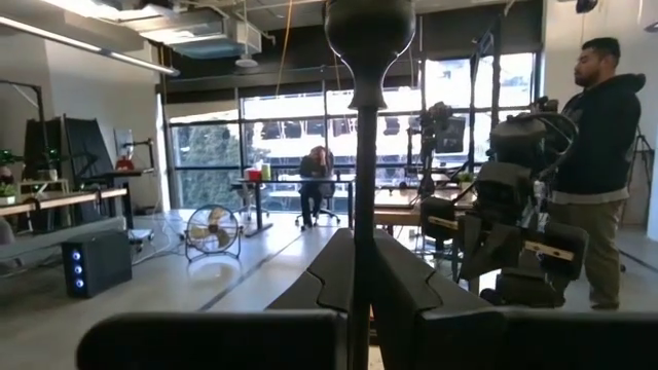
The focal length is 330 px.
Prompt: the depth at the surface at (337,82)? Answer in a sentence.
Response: It's 4.68 m away.

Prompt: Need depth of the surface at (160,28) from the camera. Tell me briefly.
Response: Around 4.32 m.

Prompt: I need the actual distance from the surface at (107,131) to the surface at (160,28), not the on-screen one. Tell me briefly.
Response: Roughly 1.60 m.

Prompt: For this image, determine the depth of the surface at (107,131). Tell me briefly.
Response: 4.61 m or so.

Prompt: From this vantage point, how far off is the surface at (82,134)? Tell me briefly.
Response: Maybe 3.78 m.

